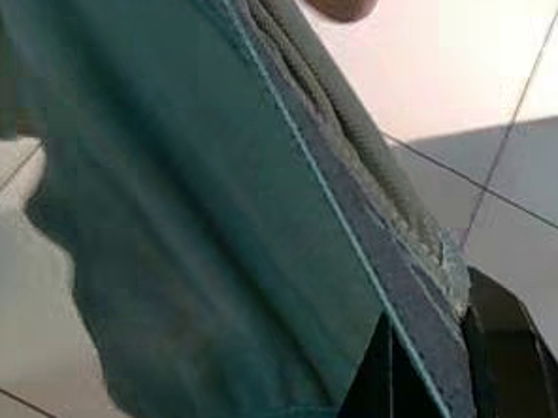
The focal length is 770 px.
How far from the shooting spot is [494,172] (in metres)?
1.05

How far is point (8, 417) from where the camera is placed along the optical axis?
0.87 meters

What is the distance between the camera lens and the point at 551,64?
113.7 centimetres

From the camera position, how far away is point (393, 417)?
0.07 metres

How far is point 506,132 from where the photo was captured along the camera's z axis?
3.525ft

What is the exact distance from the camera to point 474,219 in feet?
3.32

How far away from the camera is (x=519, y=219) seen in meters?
1.02
